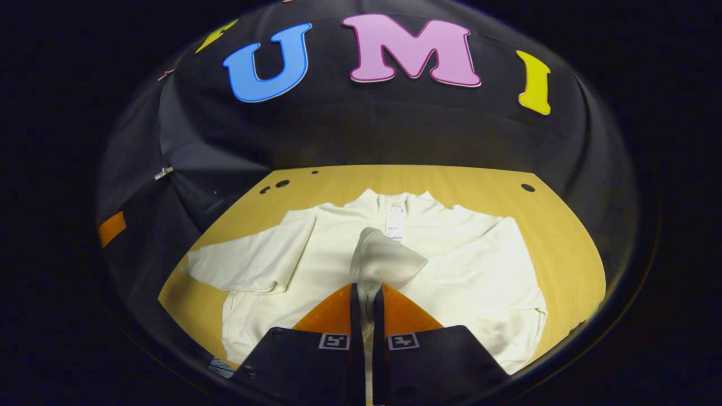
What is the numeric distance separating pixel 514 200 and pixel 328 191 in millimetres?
537

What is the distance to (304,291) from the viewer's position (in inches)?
9.44

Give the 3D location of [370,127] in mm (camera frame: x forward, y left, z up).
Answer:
(506, -26, 279)

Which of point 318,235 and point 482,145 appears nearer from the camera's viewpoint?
point 318,235

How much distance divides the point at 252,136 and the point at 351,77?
0.402 m

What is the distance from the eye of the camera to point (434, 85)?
36.7 centimetres

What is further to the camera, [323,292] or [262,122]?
[262,122]

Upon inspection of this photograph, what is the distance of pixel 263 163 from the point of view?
0.619 metres

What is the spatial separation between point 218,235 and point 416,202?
525 mm

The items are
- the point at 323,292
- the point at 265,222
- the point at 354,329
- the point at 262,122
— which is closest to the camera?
the point at 354,329

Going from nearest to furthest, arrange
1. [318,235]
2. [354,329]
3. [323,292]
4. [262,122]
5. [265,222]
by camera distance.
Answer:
[354,329] < [323,292] < [318,235] < [265,222] < [262,122]

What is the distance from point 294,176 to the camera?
2.081 feet

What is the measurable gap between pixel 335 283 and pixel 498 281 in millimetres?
251

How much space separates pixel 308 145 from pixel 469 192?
20.95 inches

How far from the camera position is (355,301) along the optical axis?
0.338ft

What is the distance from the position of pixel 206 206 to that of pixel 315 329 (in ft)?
2.716

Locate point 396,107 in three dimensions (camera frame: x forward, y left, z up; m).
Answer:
(0.444, -0.101, 0.328)

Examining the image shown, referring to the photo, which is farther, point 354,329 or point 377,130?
point 377,130

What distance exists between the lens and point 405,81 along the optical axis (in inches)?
14.52

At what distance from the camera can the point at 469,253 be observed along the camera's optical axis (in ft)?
0.821

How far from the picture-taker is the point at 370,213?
0.376 metres

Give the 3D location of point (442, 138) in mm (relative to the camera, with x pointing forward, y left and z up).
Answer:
(507, -262, 254)

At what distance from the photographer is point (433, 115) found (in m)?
0.448
